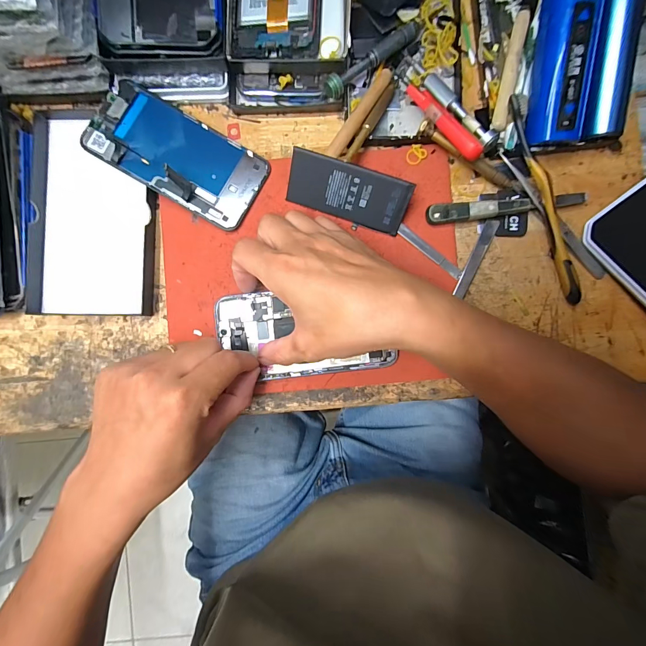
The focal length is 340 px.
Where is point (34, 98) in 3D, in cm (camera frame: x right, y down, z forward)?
(-25.6, -19.9, 30.3)

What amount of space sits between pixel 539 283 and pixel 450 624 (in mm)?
272

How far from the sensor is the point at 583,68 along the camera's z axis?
0.248 metres

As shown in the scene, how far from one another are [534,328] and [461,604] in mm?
223

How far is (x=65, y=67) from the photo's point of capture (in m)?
0.276

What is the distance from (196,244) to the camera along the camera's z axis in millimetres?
298

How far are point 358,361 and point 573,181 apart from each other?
0.242 m

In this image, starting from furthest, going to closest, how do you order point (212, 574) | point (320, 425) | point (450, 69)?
point (320, 425), point (212, 574), point (450, 69)

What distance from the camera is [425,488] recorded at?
0.336 meters

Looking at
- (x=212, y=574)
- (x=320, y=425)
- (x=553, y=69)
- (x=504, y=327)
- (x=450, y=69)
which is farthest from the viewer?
(x=320, y=425)

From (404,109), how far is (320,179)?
0.335ft

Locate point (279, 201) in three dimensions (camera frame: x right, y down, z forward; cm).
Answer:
(-3.8, -10.6, 29.9)

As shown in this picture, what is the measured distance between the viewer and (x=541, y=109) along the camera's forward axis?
268mm

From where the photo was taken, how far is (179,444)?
21.4 centimetres

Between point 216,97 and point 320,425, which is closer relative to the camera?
point 216,97

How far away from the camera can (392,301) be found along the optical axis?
0.206 metres

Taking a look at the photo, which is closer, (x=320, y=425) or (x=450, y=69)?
(x=450, y=69)

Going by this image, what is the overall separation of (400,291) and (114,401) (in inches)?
7.61

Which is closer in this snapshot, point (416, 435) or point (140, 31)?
point (140, 31)

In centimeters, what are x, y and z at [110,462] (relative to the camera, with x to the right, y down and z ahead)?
(-13.2, 8.7, 21.2)

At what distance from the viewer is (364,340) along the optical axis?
8.36 inches

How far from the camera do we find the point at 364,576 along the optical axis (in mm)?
296

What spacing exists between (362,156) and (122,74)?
214 millimetres
